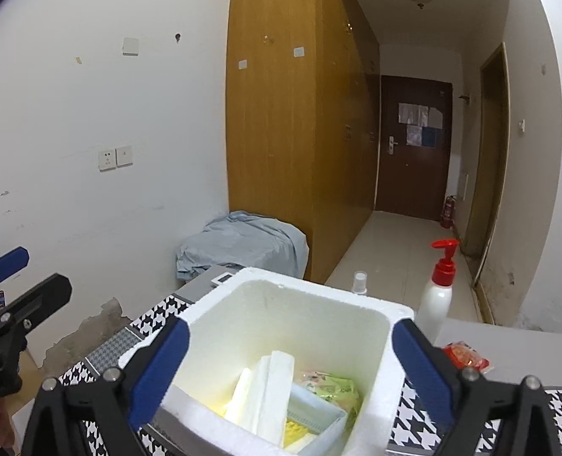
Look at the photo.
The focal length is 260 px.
What's the range from the camera to the red packet @ (x=465, y=356)? Reply in plain English. From the viewpoint of this photo, the red packet @ (x=465, y=356) is 27.1 cm away.
Of the two, the small spray bottle @ (x=359, y=283) and the spot at (x=422, y=291), which is closest to the camera? Reply in plain English. From the camera's viewpoint, the closer of the small spray bottle @ (x=359, y=283) and the spot at (x=422, y=291) is the small spray bottle @ (x=359, y=283).
Depth-wise, which is further back, the red-capped pump bottle @ (x=436, y=298) or the spot at (x=180, y=162)? Reply in plain English. Between the red-capped pump bottle @ (x=436, y=298) and the spot at (x=180, y=162), the one lying at greater depth is the spot at (x=180, y=162).
What depth does the camera see the green packet @ (x=332, y=389) at? Reply in plain English. The distance from the camera to the green packet @ (x=332, y=389) is 22.3 cm.
What's the z-distance of the white foam box @ (x=272, y=310) from the camera? Reply in plain English. The distance between the lens and the white foam box @ (x=272, y=310) is 25.9 cm.
Is the spot at (x=374, y=209) nearer to the camera than the spot at (x=450, y=108), or the other way round? Reply in plain English. In the depth comparison of the spot at (x=450, y=108) and the spot at (x=374, y=209), the closer one is the spot at (x=450, y=108).
